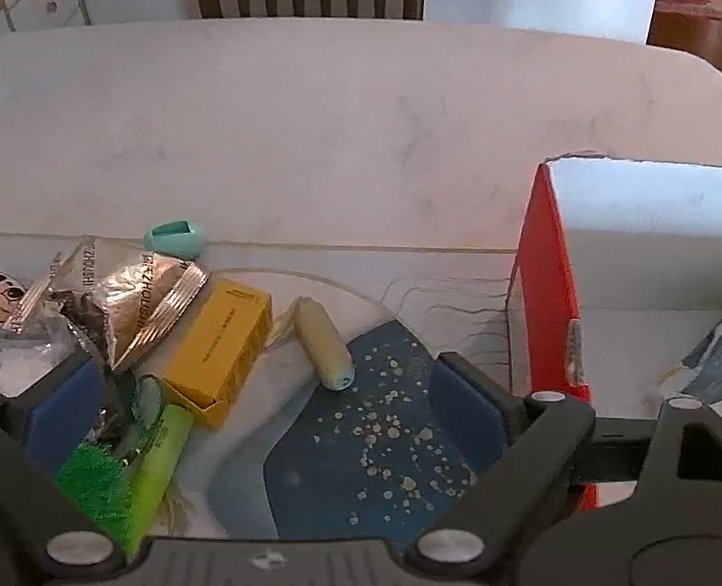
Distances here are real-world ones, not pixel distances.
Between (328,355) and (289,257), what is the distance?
0.091 m

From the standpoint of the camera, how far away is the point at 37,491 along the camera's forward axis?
65 mm

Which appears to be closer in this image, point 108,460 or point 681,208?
point 108,460

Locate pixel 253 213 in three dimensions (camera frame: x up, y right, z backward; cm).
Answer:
(5.3, -7.2, -41.8)

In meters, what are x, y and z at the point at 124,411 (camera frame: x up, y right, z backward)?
(-0.065, -0.122, -0.313)

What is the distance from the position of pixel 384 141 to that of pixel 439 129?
0.151 ft

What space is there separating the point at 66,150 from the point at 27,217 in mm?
78

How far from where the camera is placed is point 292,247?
0.399 m

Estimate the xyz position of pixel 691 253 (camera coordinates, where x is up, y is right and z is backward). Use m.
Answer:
(0.017, 0.190, -0.327)

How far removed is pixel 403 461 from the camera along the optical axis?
312 mm

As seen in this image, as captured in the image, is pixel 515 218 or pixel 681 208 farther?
pixel 515 218

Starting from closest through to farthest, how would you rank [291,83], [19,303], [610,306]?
1. [19,303]
2. [610,306]
3. [291,83]

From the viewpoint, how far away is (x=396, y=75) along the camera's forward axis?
520mm

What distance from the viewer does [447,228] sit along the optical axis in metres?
0.409

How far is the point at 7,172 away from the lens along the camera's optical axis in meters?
0.447

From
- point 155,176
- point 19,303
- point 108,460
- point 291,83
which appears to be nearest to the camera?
point 108,460

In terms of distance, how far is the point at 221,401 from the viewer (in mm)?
308

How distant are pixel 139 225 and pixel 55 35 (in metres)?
0.341

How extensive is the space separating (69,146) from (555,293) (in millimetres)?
399

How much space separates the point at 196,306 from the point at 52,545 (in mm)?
323

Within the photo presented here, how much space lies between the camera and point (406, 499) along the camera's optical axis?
29.9 centimetres

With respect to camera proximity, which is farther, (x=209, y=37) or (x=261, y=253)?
(x=209, y=37)

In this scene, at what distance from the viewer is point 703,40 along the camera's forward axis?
79.87 inches
